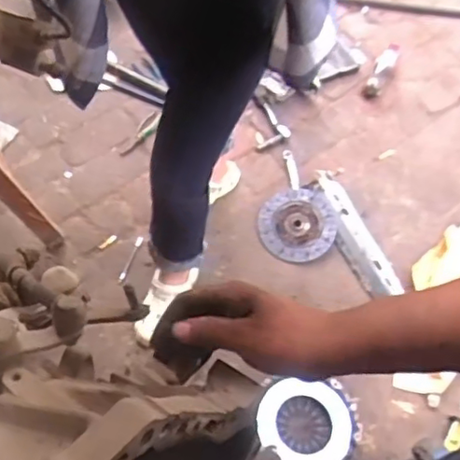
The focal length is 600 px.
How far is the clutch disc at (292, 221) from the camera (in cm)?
166.0
